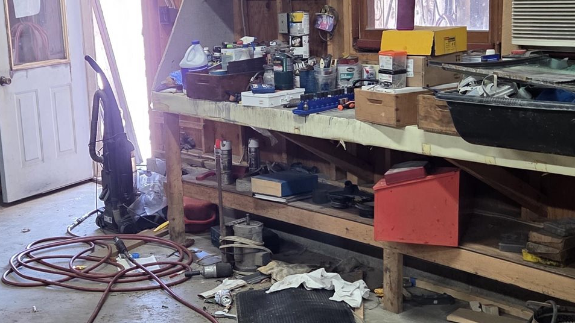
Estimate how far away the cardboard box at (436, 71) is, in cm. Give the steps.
Edge pixels: (407, 74), (460, 73)
True size ≈ 23.0 cm
Size in the image = √((460 − 407)² + (74 − 73)²) = 53 px
Focal length ≈ 920 px
Distance from the camera = focal length × true size / size in the image = 920 × 23.0 / 53 = 399.2 cm
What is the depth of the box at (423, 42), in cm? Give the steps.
Edge pixels: (380, 43), (467, 40)
True size ≈ 38.6 cm
Size in the image = √((467 − 380)² + (43 − 40)²) = 87 px
Distance from the camera = focal length × true size / size in the image = 920 × 38.6 / 87 = 408.2 cm
